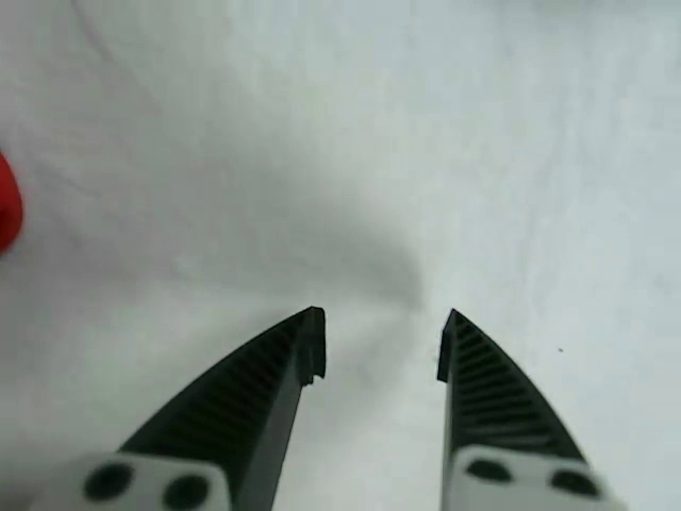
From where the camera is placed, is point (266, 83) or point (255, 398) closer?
point (255, 398)

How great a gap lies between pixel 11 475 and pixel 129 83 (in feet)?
0.41

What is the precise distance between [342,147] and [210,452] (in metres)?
0.08

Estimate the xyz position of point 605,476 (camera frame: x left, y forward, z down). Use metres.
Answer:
(-0.080, 0.152, 0.070)

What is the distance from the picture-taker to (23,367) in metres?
0.14

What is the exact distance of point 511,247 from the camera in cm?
13.1

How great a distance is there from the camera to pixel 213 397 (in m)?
0.10

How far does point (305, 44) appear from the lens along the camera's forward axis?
11.6 cm

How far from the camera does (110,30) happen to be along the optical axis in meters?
0.11

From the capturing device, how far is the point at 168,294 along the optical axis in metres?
0.13

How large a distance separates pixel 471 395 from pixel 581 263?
5.8cm

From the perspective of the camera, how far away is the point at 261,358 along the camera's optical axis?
0.358 ft

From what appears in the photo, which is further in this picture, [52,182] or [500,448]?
[52,182]

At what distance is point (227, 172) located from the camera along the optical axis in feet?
0.41

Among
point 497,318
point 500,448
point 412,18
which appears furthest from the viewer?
point 497,318

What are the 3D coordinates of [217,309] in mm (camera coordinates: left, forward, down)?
(38, 135, 15)

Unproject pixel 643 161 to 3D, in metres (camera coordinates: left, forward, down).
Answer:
(-0.075, 0.125, -0.024)

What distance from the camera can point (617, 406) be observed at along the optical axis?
14.5 centimetres

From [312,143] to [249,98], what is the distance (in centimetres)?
1.9

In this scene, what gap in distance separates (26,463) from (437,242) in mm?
143

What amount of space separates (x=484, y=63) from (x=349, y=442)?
11.3 cm

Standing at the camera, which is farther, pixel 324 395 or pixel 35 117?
pixel 324 395

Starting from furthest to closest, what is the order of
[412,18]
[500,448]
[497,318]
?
[497,318]
[412,18]
[500,448]
